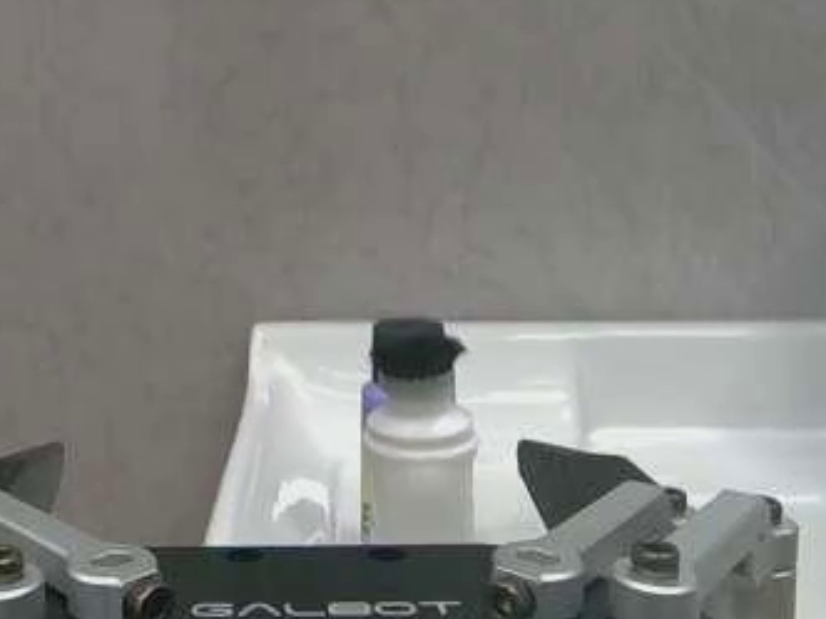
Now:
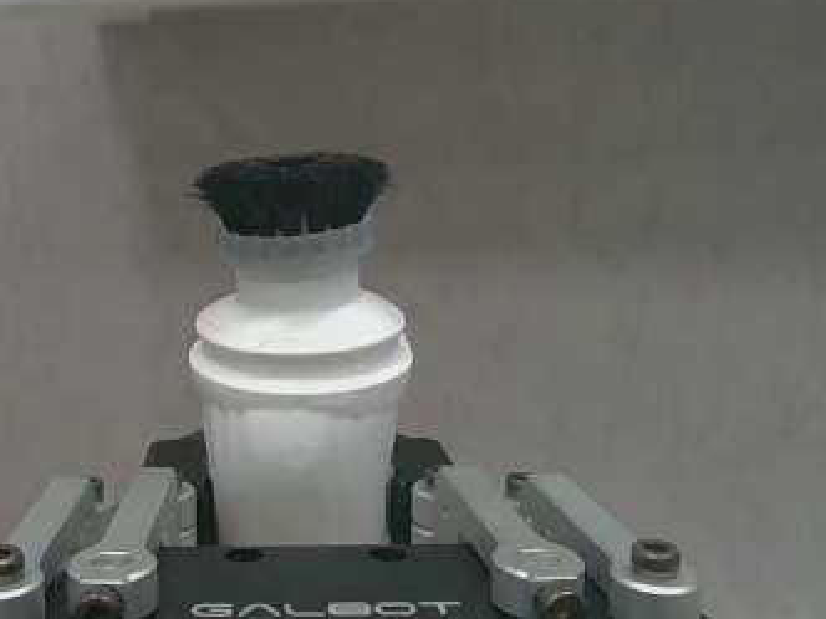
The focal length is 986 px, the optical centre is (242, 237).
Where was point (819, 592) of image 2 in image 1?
[675, 213]
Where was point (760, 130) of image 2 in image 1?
out of view
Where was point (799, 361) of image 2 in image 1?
[659, 34]
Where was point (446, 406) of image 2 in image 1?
[403, 76]
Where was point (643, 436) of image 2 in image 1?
[548, 95]
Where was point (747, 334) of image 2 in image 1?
[622, 14]
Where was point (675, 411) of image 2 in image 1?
[571, 75]
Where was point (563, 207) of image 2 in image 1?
out of view
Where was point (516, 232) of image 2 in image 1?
out of view
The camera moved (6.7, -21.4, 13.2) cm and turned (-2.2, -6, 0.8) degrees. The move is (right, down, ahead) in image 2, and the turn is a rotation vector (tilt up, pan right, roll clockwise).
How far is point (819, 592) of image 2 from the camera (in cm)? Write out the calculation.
Match in image 1: (675, 213)
Lens distortion: small
With the camera's turn undone = (675, 213) rotated by (2.2, 6, -0.8) degrees = (805, 166)
Shift in y = 166 - 592 = -426 px
Pixels from centre = 166 - 237 = -71 px
Depth = (focal length * move down - pixels from centre * move ahead) / shift = (986 * (-21.4) - (-71) * 13.2) / (-426) = (-21100.4 - (-937.2)) / (-426) = -20163.2 / (-426) = 47.3 cm
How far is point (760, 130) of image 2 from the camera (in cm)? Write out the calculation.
Match in image 1: out of view, so can't triangulate
Estimated depth: about 44.1 cm
